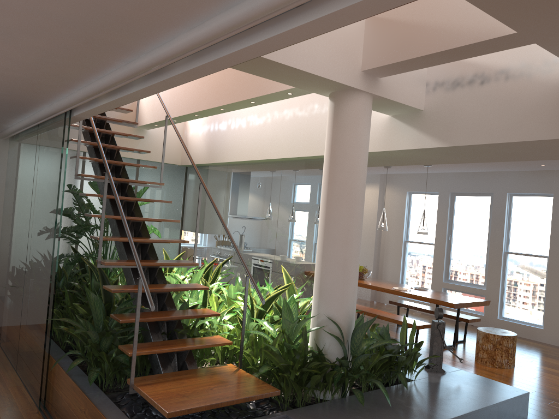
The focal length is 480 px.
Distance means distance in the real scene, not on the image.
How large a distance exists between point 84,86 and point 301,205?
2739mm

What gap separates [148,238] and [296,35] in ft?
8.86

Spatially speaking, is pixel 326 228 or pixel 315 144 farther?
pixel 315 144

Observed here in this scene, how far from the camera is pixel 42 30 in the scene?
2.11 meters

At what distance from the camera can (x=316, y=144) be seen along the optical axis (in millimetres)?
4918

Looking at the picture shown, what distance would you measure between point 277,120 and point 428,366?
300 centimetres

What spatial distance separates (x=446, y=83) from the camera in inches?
149

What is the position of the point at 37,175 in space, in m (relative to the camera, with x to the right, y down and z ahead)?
(-2.17, -0.31, 4.35)

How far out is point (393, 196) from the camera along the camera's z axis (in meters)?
10.0

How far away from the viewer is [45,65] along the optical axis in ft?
8.72

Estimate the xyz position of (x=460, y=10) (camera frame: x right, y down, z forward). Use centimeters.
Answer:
(107, -118, 286)

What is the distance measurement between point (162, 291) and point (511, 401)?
9.23 feet

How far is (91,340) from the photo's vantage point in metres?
3.43

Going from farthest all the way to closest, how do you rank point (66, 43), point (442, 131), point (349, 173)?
point (442, 131)
point (349, 173)
point (66, 43)

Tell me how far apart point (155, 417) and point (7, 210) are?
3.81 meters

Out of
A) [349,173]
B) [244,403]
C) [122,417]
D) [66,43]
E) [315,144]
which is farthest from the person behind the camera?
[315,144]

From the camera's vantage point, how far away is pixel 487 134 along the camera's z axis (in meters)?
3.48

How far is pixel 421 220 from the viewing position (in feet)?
22.3

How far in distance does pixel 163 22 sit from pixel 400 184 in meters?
8.56

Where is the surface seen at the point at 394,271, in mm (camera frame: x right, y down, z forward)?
(2356, 1275, 9877)

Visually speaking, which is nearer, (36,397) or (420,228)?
(36,397)

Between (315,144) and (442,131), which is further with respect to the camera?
(315,144)

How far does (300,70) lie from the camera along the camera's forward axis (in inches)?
123
